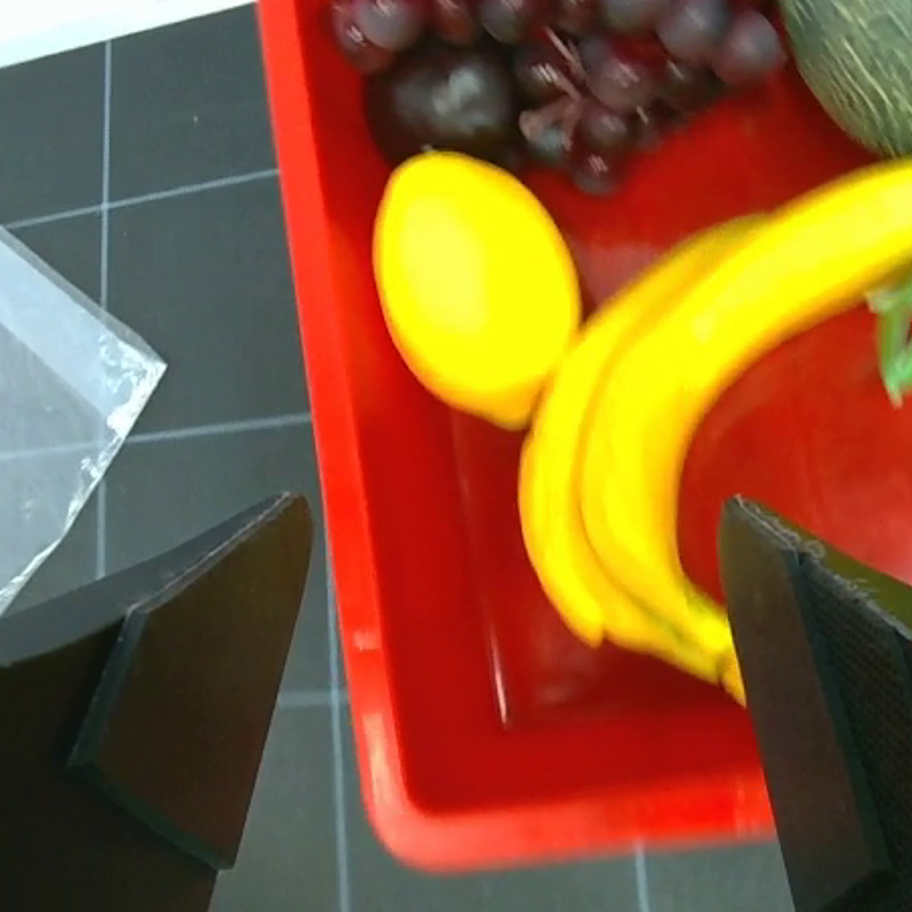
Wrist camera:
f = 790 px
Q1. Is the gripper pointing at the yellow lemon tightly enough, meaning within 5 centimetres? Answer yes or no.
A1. Yes

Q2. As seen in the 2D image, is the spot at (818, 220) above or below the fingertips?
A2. Above

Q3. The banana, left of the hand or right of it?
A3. Right

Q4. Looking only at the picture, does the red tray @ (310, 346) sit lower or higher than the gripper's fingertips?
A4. Higher

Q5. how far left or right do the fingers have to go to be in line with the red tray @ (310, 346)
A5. 6.0 centimetres left

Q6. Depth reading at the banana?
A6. Approx. 21.5 centimetres

